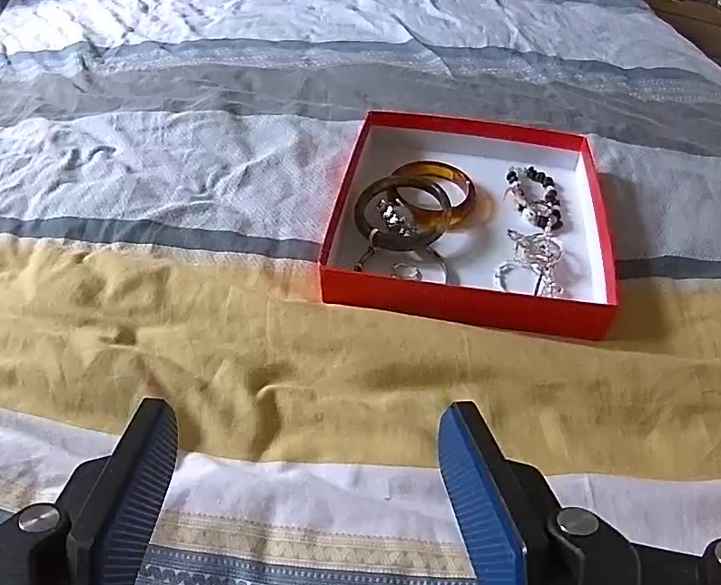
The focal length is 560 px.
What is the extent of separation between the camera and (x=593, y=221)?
42.6cm

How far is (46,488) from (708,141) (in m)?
0.72

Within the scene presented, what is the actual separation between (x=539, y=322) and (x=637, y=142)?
31.1cm

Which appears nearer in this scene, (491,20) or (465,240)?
(465,240)

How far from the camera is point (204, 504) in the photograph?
0.875 feet

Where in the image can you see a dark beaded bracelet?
(541,199)

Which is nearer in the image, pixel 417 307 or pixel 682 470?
pixel 682 470

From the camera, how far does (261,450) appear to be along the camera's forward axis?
31.1cm

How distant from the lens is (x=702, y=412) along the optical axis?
315mm

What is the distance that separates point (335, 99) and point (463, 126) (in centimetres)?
17.1

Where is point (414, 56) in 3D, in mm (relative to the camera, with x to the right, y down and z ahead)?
(75, -307, 688)

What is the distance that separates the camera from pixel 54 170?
1.606 feet

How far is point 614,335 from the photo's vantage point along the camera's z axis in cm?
36.6

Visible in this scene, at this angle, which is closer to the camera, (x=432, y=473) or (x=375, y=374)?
(x=432, y=473)

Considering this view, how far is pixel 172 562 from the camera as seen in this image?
24.8 centimetres

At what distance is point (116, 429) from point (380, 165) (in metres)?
0.31

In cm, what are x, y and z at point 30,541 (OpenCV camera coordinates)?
(-4.6, 3.7, 6.5)

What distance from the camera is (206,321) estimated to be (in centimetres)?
36.8

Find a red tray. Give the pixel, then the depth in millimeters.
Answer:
[464,304], 360 millimeters
